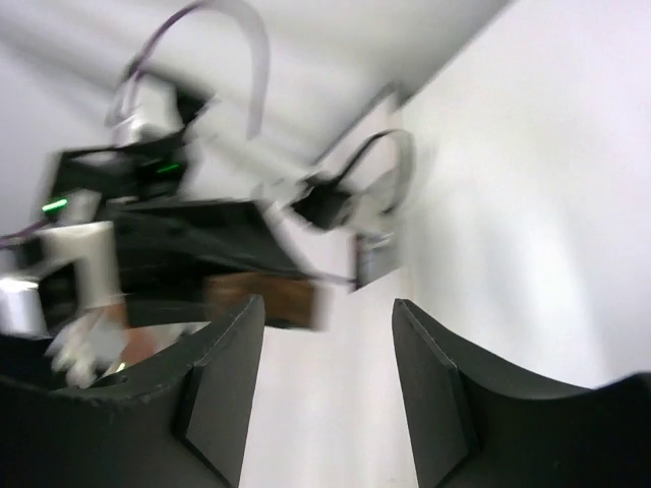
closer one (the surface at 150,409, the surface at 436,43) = surface at 150,409
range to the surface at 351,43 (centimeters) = 78
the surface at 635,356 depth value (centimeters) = 33
